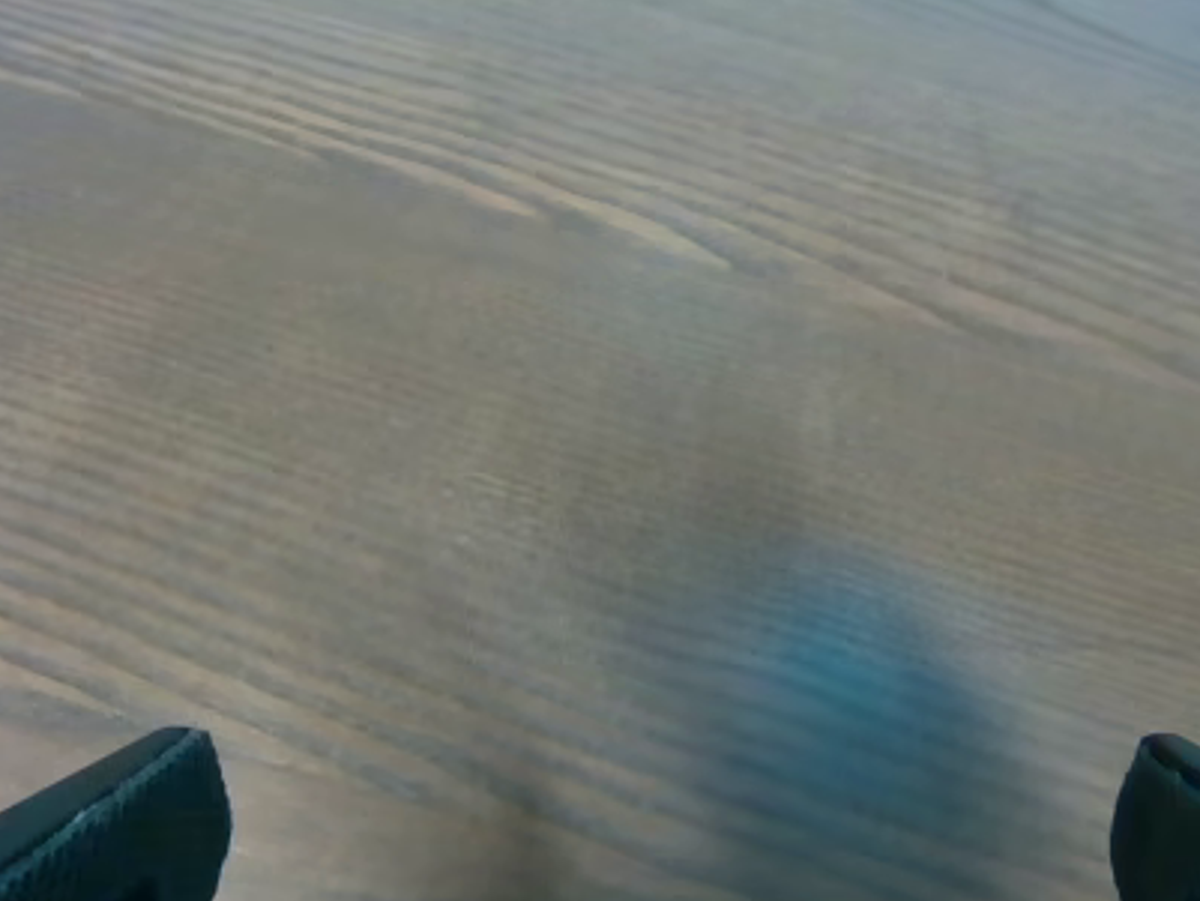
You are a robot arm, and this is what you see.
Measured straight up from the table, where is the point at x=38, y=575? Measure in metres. 0.000 m
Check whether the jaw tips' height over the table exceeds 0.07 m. Yes
